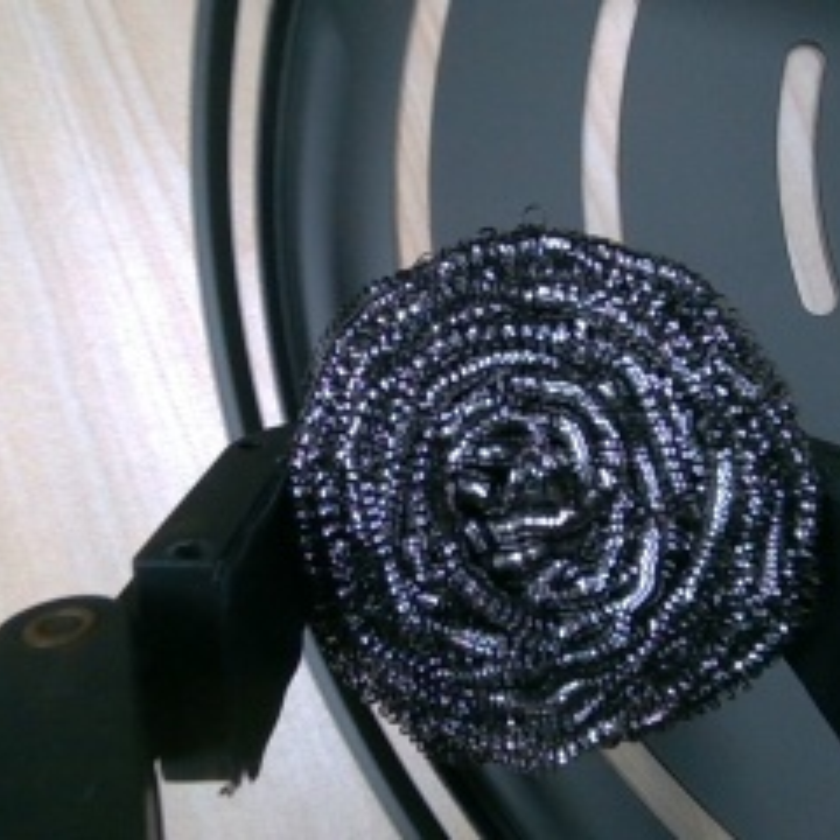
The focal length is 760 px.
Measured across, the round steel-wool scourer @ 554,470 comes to 5 centimeters.
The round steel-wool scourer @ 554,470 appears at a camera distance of 6 centimeters.
